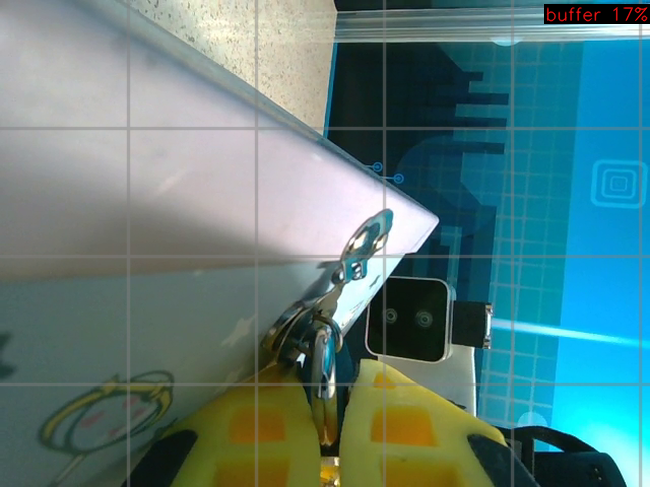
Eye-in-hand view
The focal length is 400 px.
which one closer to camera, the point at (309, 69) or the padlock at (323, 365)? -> padlock at (323, 365)
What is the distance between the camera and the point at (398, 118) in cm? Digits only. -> 70.6
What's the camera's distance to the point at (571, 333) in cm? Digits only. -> 61.9
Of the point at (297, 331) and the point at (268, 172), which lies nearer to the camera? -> point at (268, 172)
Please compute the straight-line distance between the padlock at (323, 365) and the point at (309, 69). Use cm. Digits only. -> 54.0
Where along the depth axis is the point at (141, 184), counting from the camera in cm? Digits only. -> 4.6
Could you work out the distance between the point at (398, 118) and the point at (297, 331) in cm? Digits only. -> 67.5
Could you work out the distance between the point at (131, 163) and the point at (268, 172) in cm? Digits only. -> 2.2
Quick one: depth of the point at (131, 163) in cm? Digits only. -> 4.4
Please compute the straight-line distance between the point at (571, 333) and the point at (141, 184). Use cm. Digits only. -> 72.1
